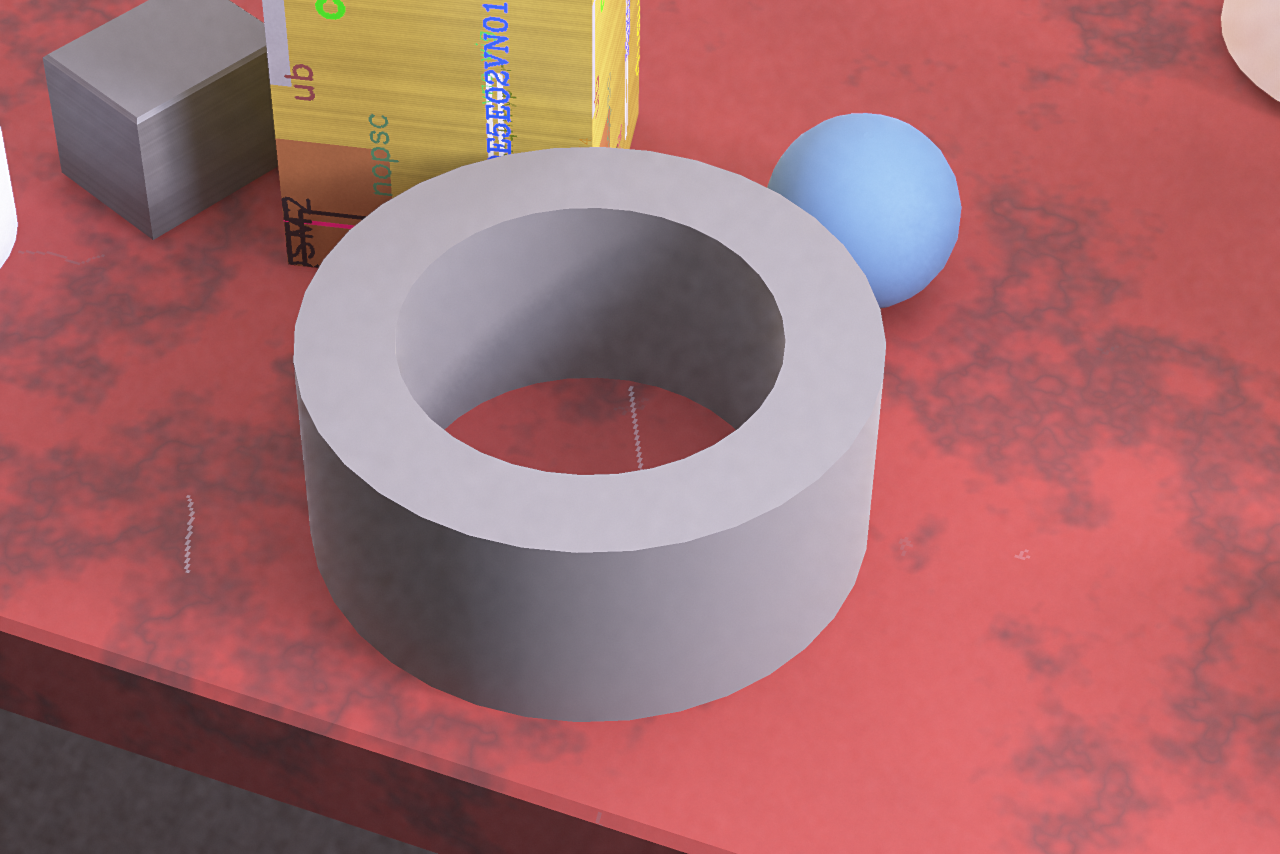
**Question:** I want the one farther from the camera, the block @ [164, 109] or the spot at pixel [396, 567].
**Answer:** The block @ [164, 109]

**Question:** The spot at pixel [261, 133] — depth?
**Answer:** Approx. 0.662m

**Question:** Quick one: depth of the spot at pixel [909, 821]?
**Answer:** Approx. 0.541m

**Question:** depth of the spot at pixel [1249, 504]
**Answer:** Approx. 0.601m

**Question:** How far back from the spot at pixel [822, 437] is the spot at pixel [279, 250] along the optical axis?
**Answer:** Approx. 0.108m

**Question:** Is the gap between the camera and the ball @ [876, 198] smaller than 0.38m? True or false?
**Answer:** False

**Question:** What distance separates the spot at pixel [554, 103] from the camera?
**Answer:** Approx. 0.604m

